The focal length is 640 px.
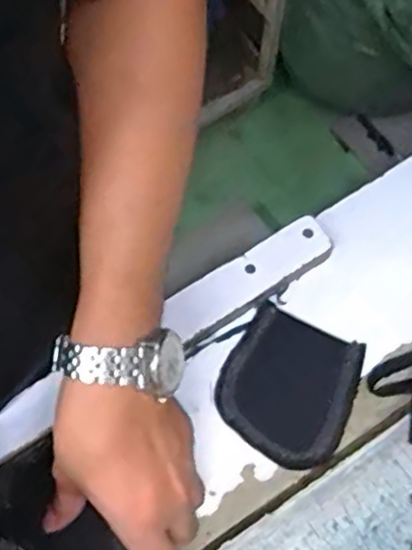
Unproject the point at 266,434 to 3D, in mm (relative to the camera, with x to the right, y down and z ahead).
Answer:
(43, 115, 463)

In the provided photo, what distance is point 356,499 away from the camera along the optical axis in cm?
41.6

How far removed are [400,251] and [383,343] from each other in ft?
0.27

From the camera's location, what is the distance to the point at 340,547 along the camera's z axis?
40.6 cm

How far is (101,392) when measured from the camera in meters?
0.34

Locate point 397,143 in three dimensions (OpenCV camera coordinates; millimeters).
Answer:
(526, -366, 1817)

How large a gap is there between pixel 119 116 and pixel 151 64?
1.31 inches

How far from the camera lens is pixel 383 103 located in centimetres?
177.3

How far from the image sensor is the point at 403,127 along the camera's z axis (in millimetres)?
1793

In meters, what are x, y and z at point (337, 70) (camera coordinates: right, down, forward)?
(0.301, -0.476, 1.514)

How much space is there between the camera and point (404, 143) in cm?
180.3

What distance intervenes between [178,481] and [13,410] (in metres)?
0.14

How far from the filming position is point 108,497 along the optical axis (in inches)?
13.99

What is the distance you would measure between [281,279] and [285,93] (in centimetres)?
151.0

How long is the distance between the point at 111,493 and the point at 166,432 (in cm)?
4.6

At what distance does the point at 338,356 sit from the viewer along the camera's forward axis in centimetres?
48.6

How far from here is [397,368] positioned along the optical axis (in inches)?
19.21
